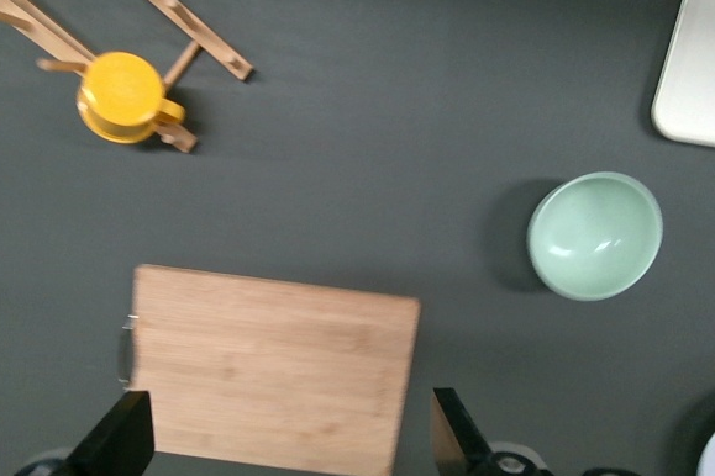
To grab the wooden cutting board @ (268, 373), do I steer left or right?
left
Robot, how far forward along the gripper's pointing direction is the wooden cutting board @ (268, 373) from your fingertips?
about 40.3 cm
